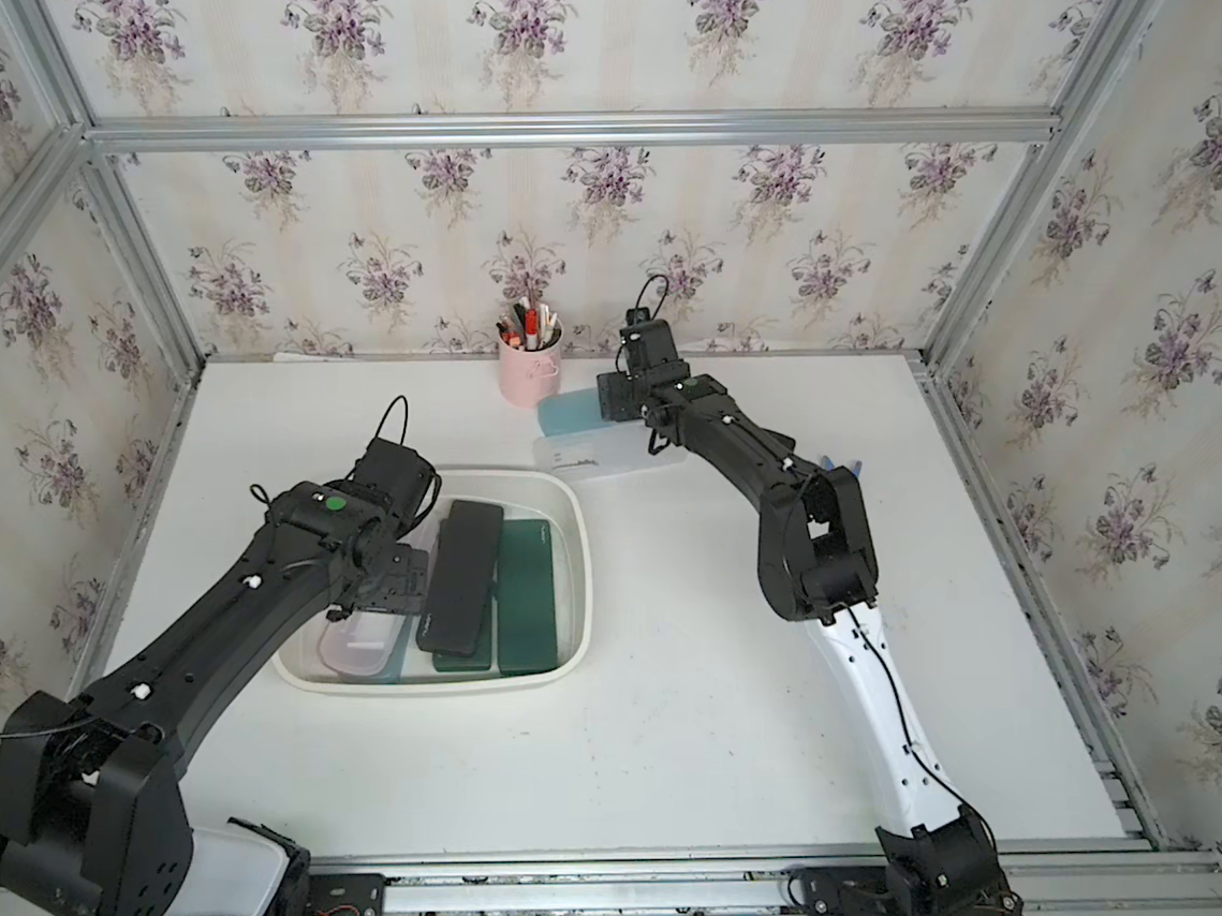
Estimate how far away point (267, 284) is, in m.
1.165
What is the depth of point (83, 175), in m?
0.976
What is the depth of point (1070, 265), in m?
0.995
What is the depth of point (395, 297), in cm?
118.6
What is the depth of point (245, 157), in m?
1.010
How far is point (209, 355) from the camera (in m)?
1.249
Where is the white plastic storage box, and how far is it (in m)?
(506, 552), 0.993 m
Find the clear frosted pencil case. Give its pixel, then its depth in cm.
(355, 646), 87.0 cm
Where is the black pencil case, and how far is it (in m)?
(461, 566), 0.961 m
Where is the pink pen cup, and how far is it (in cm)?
(527, 377), 111.6 cm
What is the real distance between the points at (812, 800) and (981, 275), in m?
0.774
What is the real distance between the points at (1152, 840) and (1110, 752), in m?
0.094
